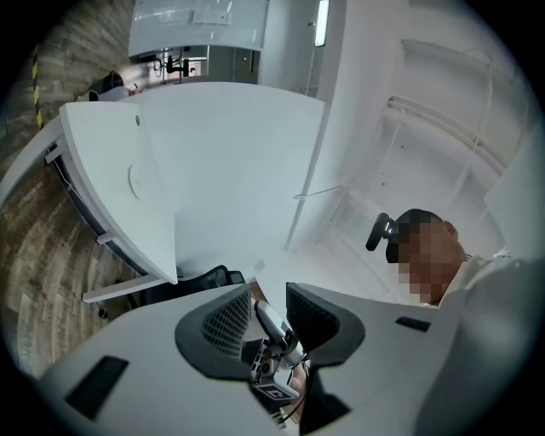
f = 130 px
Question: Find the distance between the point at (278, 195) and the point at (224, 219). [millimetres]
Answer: My estimate is 616 mm.

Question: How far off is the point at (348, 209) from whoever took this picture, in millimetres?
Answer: Approximately 2116 mm.

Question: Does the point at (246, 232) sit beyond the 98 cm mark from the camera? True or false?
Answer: true

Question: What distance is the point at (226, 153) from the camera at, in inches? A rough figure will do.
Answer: Roughly 33 in.

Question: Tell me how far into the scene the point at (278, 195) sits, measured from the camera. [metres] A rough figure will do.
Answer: It's roughly 1.39 m from the lens.

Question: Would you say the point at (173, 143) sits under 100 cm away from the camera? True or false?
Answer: true

